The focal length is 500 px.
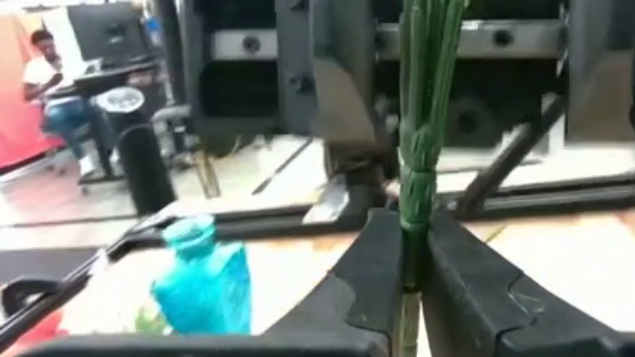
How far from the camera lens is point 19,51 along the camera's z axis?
5037mm

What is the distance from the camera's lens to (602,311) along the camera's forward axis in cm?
41.2

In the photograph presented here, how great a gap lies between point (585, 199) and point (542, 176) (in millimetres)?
91

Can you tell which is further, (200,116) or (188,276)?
(188,276)

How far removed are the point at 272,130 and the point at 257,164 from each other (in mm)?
3734

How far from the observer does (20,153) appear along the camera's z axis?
525.9 centimetres

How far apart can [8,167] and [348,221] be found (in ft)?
18.48

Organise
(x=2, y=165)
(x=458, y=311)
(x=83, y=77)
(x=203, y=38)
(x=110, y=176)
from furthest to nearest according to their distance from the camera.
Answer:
(x=2, y=165)
(x=110, y=176)
(x=83, y=77)
(x=203, y=38)
(x=458, y=311)

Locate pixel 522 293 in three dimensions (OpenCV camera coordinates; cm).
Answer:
(2.8, 1.6, 6.6)

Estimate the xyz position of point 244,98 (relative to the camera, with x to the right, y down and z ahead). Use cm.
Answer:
(-2.4, -2.7, 16.7)

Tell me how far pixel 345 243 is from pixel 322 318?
1.924 feet

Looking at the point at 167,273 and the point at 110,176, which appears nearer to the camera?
the point at 167,273

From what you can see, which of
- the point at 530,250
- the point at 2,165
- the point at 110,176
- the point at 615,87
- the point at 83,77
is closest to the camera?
the point at 615,87

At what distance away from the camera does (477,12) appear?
145 mm

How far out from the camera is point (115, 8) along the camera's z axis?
13.113ft

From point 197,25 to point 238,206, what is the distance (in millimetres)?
676

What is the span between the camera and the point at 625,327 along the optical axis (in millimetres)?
388

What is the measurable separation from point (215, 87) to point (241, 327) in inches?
14.07

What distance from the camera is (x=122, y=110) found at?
1.59m

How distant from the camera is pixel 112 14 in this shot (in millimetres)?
3980

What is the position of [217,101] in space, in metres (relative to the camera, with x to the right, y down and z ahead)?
(-0.033, -0.026, 0.169)

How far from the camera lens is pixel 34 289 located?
65.6 centimetres

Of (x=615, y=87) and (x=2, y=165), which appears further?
(x=2, y=165)
